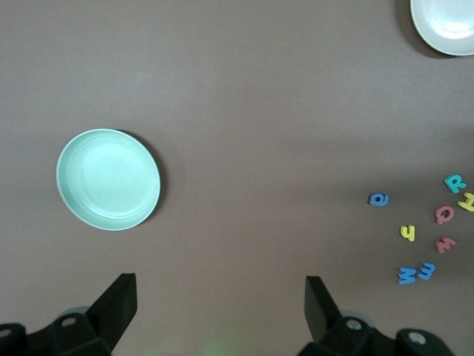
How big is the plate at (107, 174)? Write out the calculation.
True size ≈ 19.7 cm
Edges: (56, 179), (159, 179)
Size in the image = 159 - 56 = 103 px
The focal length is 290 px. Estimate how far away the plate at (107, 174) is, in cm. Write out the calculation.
Distance from the camera = focal length · true size / size in the image = 290 · 19.7 / 103 = 55.5 cm
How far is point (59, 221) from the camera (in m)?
0.594
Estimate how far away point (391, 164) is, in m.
0.552
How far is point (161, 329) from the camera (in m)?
0.655
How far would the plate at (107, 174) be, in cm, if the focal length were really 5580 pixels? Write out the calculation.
Distance from the camera = focal length · true size / size in the image = 5580 · 19.7 / 103 = 1067.2 cm
